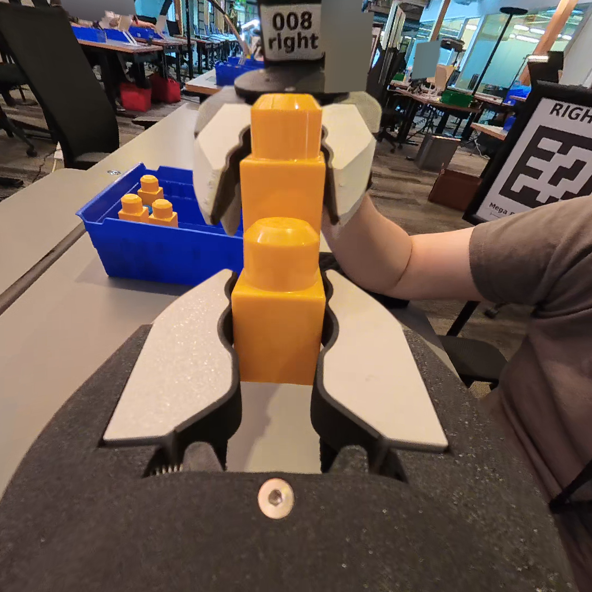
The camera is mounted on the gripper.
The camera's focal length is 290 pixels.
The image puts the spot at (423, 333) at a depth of 18.0 in.
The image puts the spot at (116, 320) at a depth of 14.2 in.
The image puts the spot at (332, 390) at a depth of 2.9 in.
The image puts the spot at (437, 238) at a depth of 16.9 in.
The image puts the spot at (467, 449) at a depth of 2.5 in.
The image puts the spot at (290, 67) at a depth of 7.7 in.
